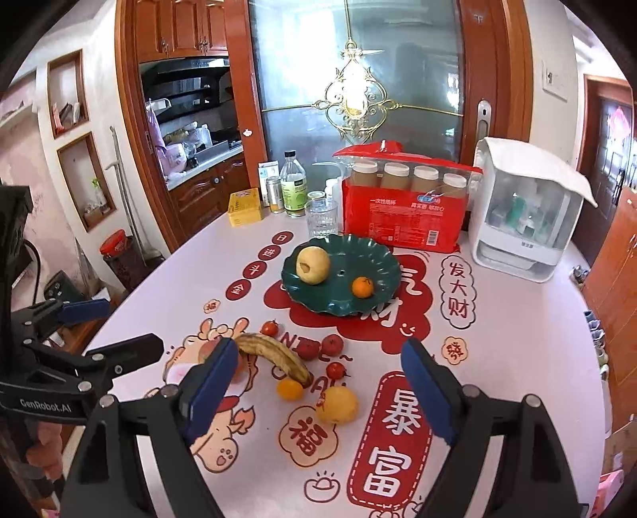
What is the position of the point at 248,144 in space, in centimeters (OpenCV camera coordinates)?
(-23.8, -43.3, 70.6)

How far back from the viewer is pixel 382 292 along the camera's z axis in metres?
0.439

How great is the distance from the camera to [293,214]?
0.705 meters

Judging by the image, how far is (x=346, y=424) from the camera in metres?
0.282

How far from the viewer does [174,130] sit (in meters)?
1.459

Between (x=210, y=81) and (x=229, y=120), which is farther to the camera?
(x=229, y=120)

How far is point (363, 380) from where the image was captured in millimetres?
331

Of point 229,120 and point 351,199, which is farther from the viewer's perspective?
point 229,120

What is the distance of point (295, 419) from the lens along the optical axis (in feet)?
0.957

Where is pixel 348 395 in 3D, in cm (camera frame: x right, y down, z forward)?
(3.6, 14.9, 27.3)

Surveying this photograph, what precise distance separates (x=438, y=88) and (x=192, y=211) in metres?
1.503

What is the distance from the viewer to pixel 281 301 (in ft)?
1.515

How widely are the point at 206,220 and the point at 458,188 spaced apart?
1.574 m

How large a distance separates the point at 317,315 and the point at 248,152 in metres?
0.616

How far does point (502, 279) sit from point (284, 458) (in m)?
0.563

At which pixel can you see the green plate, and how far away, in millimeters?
[378,287], 456 millimeters

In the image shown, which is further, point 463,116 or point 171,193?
point 171,193

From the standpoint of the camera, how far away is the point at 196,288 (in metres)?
0.506
